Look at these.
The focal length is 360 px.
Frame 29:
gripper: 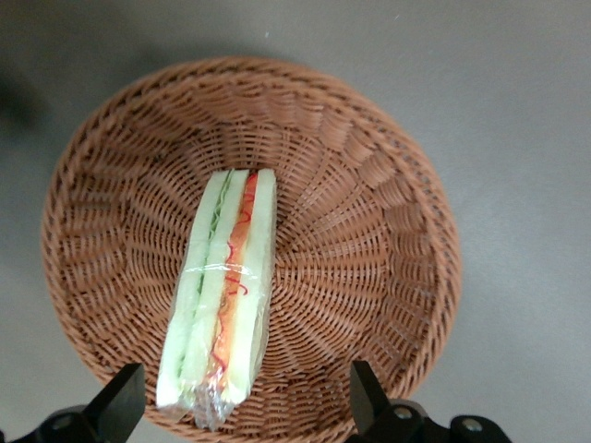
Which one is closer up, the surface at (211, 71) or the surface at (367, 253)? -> The surface at (211, 71).
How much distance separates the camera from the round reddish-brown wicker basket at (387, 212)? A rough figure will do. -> 26 cm from the camera.
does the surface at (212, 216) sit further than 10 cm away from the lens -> yep
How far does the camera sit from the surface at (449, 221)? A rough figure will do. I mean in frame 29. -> Roughly 22 cm from the viewpoint.
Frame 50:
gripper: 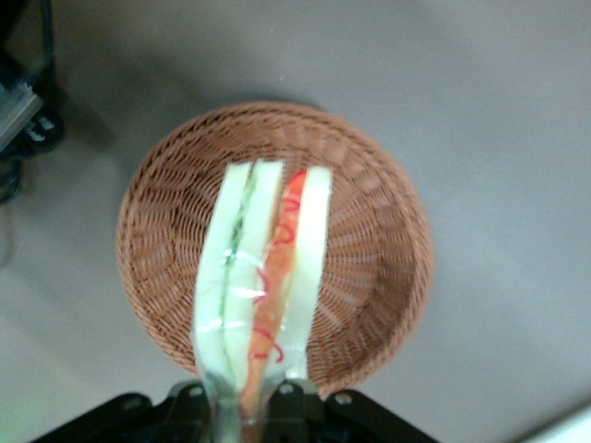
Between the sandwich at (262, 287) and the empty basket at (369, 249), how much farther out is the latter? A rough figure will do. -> About 23 cm further away.
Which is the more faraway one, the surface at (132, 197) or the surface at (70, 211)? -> The surface at (70, 211) is farther.
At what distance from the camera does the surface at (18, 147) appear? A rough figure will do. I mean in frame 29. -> Roughly 29 cm from the viewpoint.
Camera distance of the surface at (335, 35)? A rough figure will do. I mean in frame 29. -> That's 25 cm.
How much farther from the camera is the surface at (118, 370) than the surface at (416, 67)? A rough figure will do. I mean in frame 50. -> 13 cm.
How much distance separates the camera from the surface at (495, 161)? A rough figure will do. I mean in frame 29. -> 26 cm from the camera.
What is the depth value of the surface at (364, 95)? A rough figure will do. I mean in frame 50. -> Approximately 33 cm.
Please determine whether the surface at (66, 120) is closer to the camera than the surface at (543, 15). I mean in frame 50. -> nope
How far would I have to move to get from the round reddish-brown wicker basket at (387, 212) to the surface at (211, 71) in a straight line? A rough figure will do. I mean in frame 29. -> Best guess: 15 cm.
